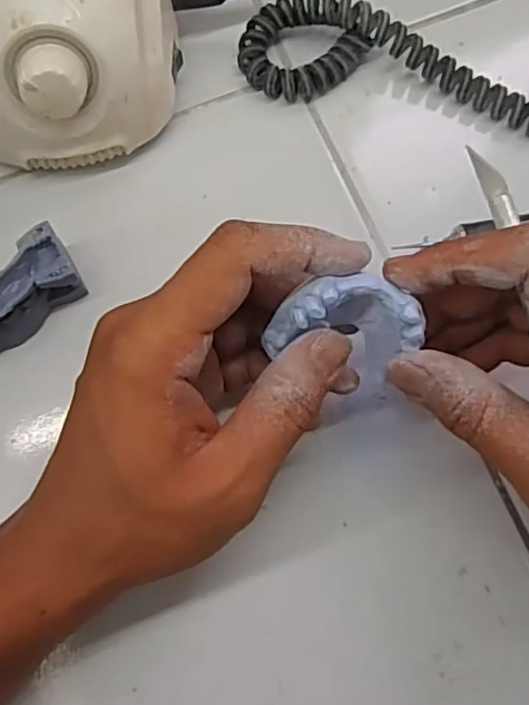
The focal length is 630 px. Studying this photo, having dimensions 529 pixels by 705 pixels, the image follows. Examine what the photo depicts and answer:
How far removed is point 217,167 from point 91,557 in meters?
0.192

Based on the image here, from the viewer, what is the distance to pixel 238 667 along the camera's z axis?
0.266 meters

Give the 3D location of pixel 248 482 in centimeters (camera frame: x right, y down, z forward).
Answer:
(-0.5, 4.3, 21.1)

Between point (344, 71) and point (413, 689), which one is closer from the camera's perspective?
point (413, 689)

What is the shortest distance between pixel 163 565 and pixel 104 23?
0.213 meters

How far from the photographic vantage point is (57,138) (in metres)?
0.275

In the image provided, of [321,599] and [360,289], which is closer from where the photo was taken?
[360,289]

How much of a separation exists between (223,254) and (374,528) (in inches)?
5.68

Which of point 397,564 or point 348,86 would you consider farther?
point 348,86

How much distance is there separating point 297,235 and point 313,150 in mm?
121

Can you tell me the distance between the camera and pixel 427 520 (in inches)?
11.03

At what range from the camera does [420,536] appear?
0.916 ft

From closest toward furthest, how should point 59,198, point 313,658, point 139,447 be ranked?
point 139,447 < point 313,658 < point 59,198

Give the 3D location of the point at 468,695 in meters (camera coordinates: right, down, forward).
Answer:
(0.081, 0.137, 0.269)

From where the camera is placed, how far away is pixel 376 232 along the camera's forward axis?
0.309 m

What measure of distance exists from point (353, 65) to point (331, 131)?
1.38 inches

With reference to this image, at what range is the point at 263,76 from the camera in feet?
1.019

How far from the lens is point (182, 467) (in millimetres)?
208

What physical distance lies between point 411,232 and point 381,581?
159 mm

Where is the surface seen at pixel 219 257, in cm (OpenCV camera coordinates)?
(-1.5, -3.1, 20.4)

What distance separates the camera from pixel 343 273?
22.3cm

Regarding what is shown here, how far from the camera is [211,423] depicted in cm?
22.5

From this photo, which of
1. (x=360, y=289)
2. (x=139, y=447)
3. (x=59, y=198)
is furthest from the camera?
(x=59, y=198)
